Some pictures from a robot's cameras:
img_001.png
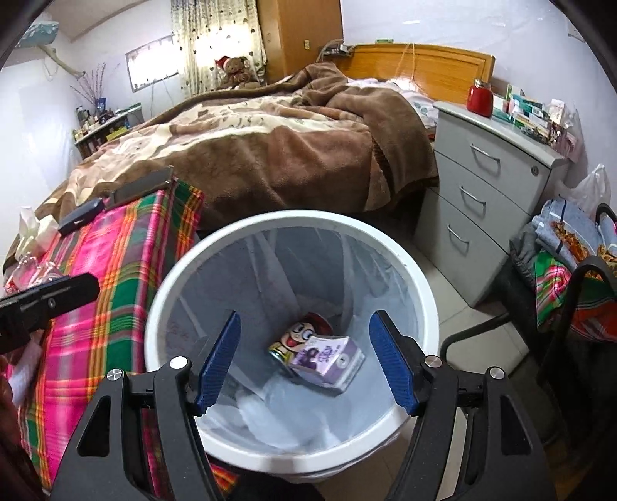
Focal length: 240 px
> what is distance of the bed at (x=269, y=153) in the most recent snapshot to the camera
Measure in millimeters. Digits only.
586
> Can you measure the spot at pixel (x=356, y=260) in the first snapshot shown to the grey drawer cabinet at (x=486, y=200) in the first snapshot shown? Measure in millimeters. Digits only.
533
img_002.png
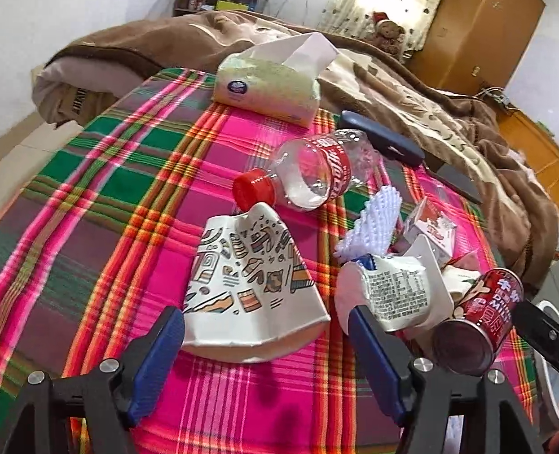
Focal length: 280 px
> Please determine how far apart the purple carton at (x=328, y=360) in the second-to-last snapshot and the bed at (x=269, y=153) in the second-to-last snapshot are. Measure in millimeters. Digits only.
535
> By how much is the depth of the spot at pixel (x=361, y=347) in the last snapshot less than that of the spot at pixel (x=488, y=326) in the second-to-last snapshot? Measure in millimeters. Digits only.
274
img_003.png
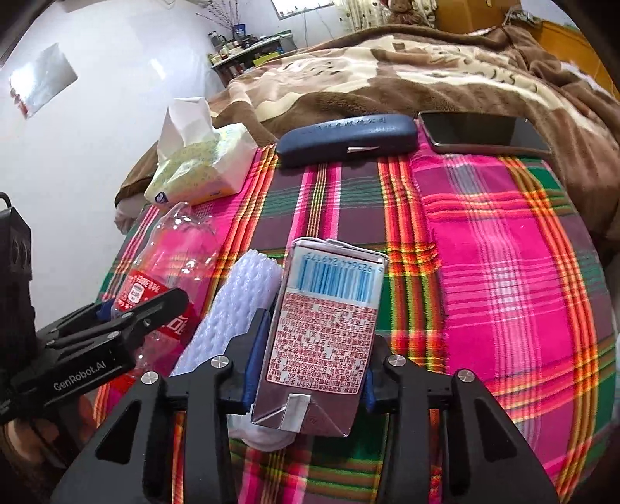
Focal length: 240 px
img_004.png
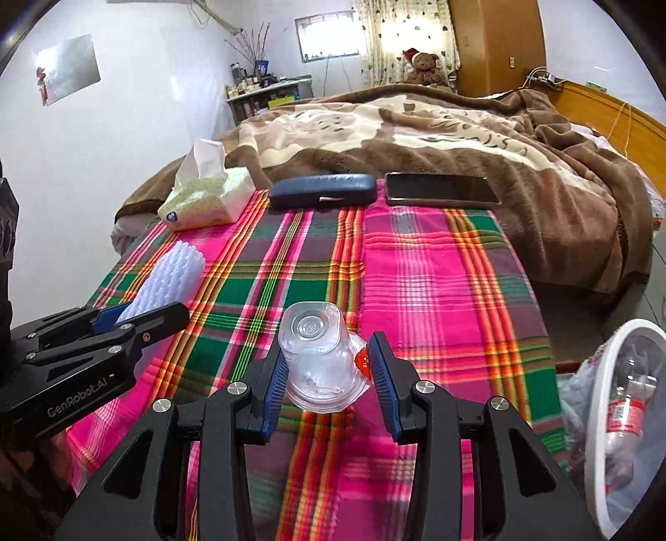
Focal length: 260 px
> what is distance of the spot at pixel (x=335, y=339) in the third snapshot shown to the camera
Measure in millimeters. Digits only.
82
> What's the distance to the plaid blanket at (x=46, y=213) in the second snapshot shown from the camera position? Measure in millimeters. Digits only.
149
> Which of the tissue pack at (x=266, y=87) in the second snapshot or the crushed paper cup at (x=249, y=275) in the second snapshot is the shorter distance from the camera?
crushed paper cup
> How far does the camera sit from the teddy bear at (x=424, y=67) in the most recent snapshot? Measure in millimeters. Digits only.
1584
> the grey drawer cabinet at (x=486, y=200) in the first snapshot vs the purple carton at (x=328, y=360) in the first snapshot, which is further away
grey drawer cabinet
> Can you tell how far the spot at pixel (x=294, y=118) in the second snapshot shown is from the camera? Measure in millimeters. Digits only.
334
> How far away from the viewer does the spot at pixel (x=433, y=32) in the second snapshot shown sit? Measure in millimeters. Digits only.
1673
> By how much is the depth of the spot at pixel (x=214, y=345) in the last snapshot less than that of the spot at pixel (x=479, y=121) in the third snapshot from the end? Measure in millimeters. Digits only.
1010
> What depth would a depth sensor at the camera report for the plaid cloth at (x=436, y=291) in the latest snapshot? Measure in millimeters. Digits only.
202
